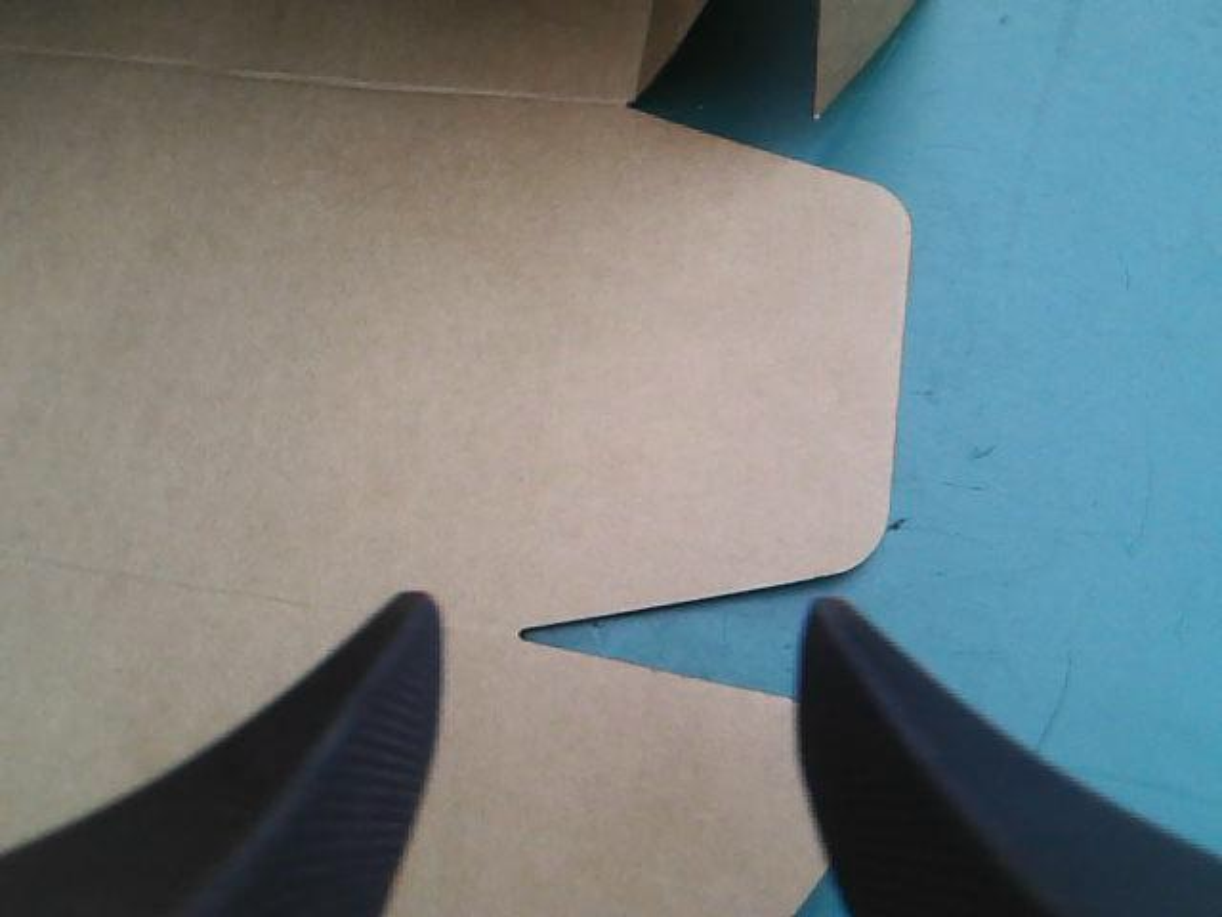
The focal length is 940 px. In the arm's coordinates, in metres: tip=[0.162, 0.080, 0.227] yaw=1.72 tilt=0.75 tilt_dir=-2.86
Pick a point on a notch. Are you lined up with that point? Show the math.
Notch: pixel (669, 640)
Spot straight below the gripper: (673, 726)
Gap right in the picture ≈ -0.001 m
Gap up in the picture ≈ 0.022 m
Picture right, in the arm's axes = (cos(yaw), sin(yaw)) = (cos(1.72), sin(1.72)) = (-0.149, 0.989)
Picture up, in the arm's axes = (-sin(yaw), cos(yaw)) = (-0.989, -0.149)
Move = gap right * picture right + gap up * picture up = -0.001 * (-0.149, 0.989) + 0.022 * (-0.989, -0.149) = (-0.022, -0.004) m
New position = tip + move = (0.162, 0.080) + (-0.022, -0.004) = (0.140, 0.076) m
Distance to move = sqrt((-0.022)^2 + (-0.004)^2) = 0.022 m
Lined up (within 0.02 m)? 0.022 >= 0.02, so no
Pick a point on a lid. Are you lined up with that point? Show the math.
Lid: pixel (380, 344)
Spot straight below the gripper: (673, 726)
Gap right in the picture ≈ -0.090 m
Gap up in the picture ≈ 0.114 m
Picture right, in the arm's axes = (cos(yaw), sin(yaw)) = (cos(1.72), sin(1.72)) = (-0.149, 0.989)
Picture up, in the arm's axes = (-sin(yaw), cos(yaw)) = (-0.989, -0.149)
Move = gap right * picture right + gap up * picture up = -0.090 * (-0.149, 0.989) + 0.114 * (-0.989, -0.149) = (-0.099, -0.106) m
New position = tip + move = (0.162, 0.080) + (-0.099, -0.106) = (0.063, -0.026) m
Distance to move = sqrt((-0.099)^2 + (-0.106)^2) = 0.145 m
Lined up (within 0.02 m)? 0.145 >= 0.02, so no
